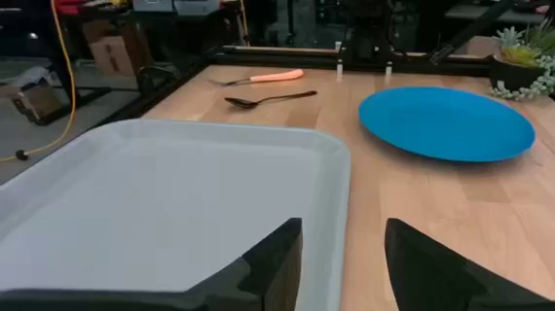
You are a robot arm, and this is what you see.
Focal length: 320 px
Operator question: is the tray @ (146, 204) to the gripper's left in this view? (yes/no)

yes

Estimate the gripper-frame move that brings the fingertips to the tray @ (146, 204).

19.3 cm to the left, then 8.8 cm down, then 21.4 cm forward

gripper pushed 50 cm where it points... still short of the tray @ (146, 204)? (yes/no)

no

